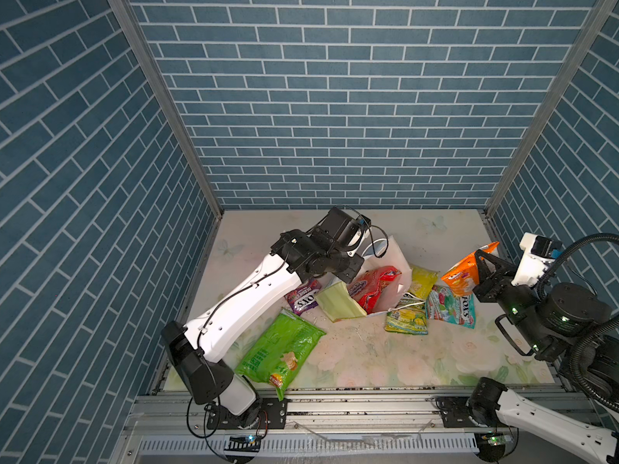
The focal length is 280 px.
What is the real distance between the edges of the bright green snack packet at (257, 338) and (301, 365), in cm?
16.2
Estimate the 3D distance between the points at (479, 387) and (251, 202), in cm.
105.4
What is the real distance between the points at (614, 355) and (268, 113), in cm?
100.4
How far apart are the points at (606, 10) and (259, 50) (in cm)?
89.7
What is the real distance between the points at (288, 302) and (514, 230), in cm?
90.4
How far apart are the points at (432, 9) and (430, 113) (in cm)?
28.1
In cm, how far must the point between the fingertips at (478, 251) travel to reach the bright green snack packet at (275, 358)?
60.6
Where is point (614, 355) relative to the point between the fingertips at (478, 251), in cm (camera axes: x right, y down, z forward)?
10.3, 13.3, -18.1
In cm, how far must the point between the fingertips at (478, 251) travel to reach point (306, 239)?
34.6
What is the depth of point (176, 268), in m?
0.98
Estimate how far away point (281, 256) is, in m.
0.47
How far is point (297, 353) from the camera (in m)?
0.81
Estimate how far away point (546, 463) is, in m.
1.03
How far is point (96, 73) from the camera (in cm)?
65.3
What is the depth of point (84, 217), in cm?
62.3
